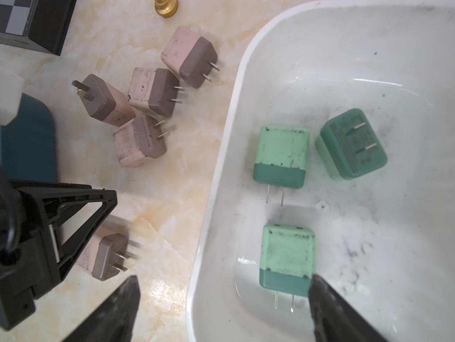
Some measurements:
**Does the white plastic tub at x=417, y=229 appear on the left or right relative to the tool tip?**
right

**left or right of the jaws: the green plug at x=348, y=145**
right

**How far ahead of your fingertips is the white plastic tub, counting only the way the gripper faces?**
67 mm

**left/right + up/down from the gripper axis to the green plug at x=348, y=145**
right: 83 mm; up: 44 mm

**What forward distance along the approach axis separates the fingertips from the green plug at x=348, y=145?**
72 mm

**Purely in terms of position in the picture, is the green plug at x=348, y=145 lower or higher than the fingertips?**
higher

